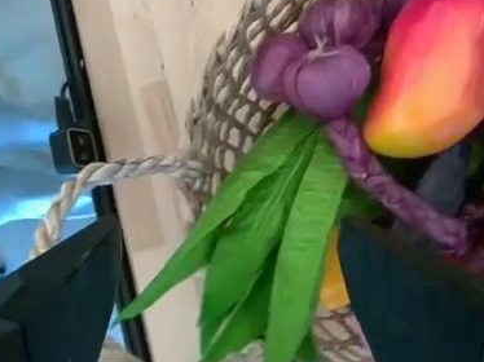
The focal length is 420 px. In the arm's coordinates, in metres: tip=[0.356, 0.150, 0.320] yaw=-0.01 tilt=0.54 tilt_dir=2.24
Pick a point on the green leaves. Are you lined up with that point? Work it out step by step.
Green leaves: at (285, 226)
Going straight down, the gripper lands at: (299, 201)
Offset right in the picture ≈ -0.008 m
Offset up in the picture ≈ -0.016 m
Picture right, in the arm's axes = (cos(yaw), sin(yaw)) = (cos(-0.01), sin(-0.01)) = (1.000, -0.010)
Picture up, in the arm's axes = (-sin(yaw), cos(yaw)) = (0.010, 1.000)
Move = offset right × picture right + offset up × picture up = -0.008 × (1.000, -0.010) + (-0.016) × (0.010, 1.000) = (-0.008, -0.016) m
Target = tip + move = (0.356, 0.150) + (-0.008, -0.016) = (0.348, 0.134) m
Distance to move = √((-0.008)² + (-0.016)²) = 0.018 m
Lined up (within 0.02 m)? 0.018 < 0.02, so yes
